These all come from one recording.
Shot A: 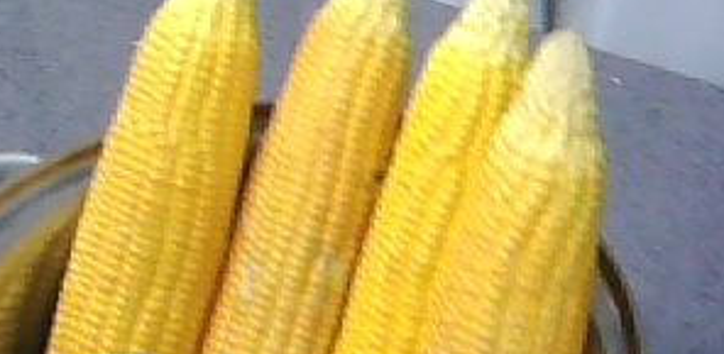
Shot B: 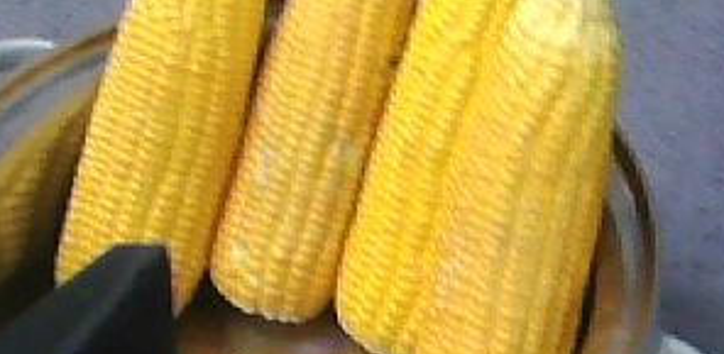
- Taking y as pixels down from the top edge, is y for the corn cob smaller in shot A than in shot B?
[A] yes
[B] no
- [B]
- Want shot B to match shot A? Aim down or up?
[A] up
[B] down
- [A]
